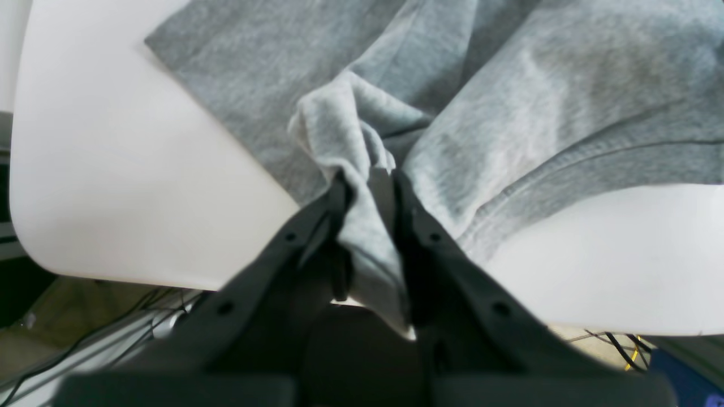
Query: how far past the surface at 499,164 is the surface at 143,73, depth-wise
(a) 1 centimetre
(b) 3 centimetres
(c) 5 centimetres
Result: c
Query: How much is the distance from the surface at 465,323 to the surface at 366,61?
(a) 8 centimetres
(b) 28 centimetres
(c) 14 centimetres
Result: c
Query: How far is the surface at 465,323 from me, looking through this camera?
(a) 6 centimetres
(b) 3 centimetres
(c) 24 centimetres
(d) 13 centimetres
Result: a
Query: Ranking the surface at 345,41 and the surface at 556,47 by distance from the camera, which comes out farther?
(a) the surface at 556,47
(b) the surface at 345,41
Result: b
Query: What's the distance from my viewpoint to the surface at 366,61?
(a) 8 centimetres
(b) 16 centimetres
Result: b
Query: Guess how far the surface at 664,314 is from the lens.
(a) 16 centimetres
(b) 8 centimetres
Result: a
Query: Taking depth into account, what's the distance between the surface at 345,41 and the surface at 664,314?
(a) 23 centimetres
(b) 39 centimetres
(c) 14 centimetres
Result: a
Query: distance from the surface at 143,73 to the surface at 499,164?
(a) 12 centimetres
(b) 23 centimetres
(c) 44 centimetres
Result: b
